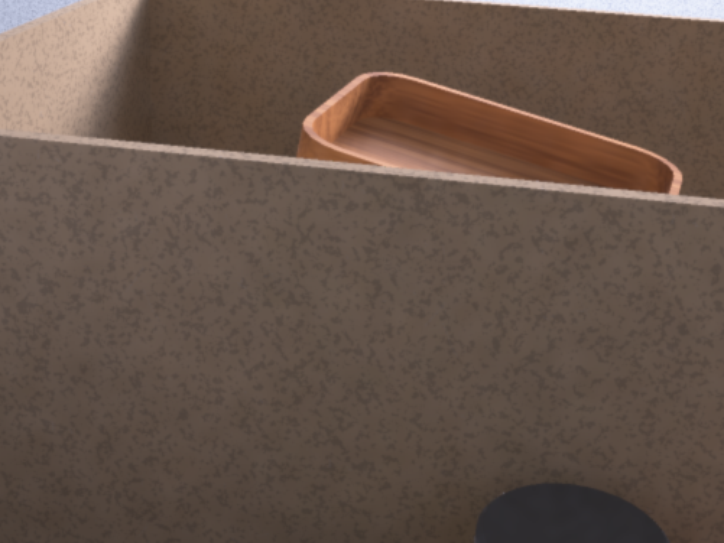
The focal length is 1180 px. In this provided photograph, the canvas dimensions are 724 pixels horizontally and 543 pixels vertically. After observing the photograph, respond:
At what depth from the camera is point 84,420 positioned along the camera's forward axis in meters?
0.497

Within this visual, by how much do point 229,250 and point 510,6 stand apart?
402 mm

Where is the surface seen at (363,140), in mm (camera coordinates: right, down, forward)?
(1, -67, 599)

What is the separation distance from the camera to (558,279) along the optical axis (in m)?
0.438

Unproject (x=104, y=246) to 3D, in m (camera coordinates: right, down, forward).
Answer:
(-0.102, -0.010, 0.465)

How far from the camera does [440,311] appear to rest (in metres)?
0.451

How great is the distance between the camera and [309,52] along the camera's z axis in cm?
82.2

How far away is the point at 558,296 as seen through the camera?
0.440m

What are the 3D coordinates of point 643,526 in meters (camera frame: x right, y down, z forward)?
(0.103, 0.093, 0.433)

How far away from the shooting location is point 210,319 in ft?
1.538

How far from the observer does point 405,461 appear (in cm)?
47.8

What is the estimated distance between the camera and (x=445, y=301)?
1.472 ft

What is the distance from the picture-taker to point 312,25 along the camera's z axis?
815mm
